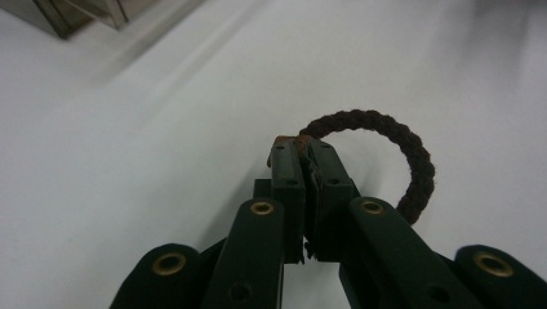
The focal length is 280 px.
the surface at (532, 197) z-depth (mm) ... 147
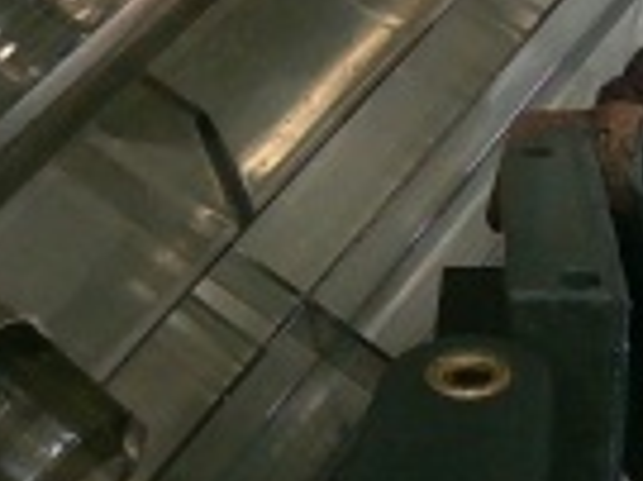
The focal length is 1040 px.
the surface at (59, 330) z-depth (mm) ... 77
